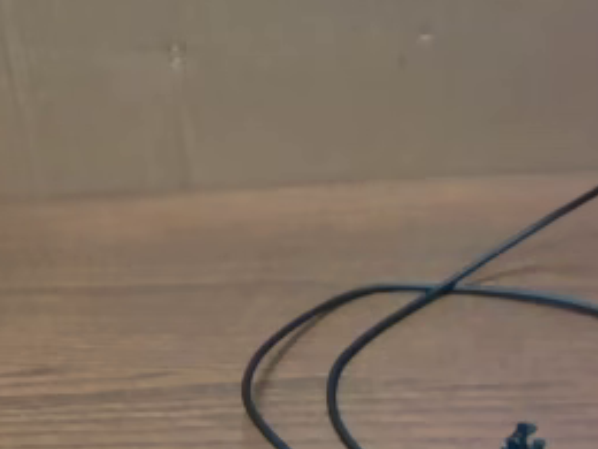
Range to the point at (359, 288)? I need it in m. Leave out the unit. 0.49
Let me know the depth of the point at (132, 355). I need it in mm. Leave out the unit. 438
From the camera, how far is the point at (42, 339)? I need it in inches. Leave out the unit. 18
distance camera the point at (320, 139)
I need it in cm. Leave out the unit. 63
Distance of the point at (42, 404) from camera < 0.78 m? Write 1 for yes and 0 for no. 1
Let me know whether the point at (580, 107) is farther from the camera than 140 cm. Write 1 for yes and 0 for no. 0
